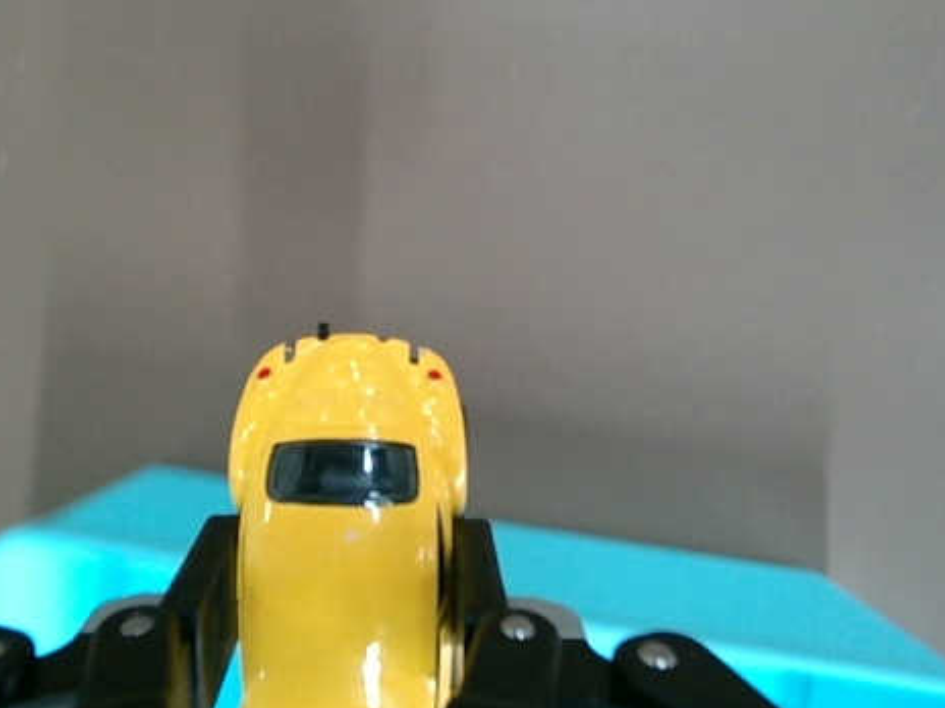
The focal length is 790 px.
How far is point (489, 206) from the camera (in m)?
0.326
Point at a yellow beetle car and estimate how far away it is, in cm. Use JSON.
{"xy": [347, 466], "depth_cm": 14.0}
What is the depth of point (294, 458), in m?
0.141
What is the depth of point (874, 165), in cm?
31.8
